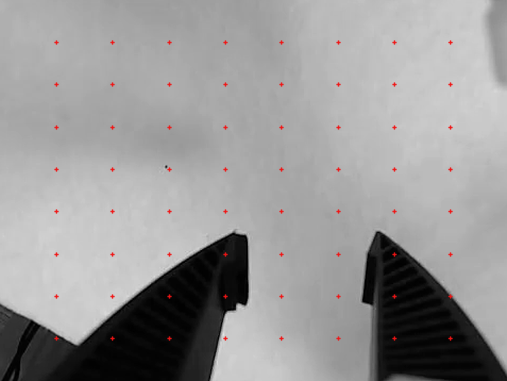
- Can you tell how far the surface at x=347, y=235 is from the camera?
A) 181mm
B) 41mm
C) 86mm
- A)
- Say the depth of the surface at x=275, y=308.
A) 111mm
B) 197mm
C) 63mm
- B)
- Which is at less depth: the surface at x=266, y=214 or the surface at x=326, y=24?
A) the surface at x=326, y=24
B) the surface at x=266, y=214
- A)
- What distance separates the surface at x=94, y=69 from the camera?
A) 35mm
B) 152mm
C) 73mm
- B)
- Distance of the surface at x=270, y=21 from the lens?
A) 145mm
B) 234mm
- A)
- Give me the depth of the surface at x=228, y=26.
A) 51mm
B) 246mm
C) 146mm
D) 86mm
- C)
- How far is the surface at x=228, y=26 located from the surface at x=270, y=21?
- 13mm
